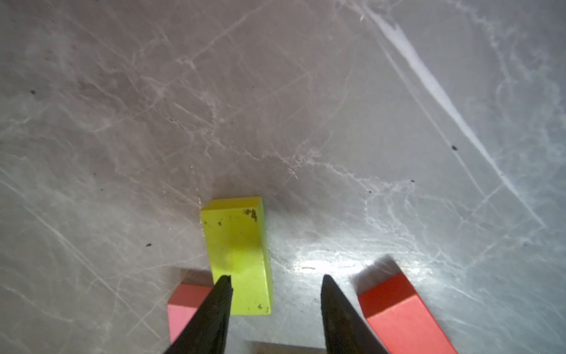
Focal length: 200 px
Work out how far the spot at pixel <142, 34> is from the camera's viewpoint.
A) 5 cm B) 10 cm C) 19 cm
B
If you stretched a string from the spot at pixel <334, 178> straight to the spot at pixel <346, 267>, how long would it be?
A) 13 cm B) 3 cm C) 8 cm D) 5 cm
D
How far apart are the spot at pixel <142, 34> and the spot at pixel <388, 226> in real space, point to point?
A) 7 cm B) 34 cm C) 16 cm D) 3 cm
C
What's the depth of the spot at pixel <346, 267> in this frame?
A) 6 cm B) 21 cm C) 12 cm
C
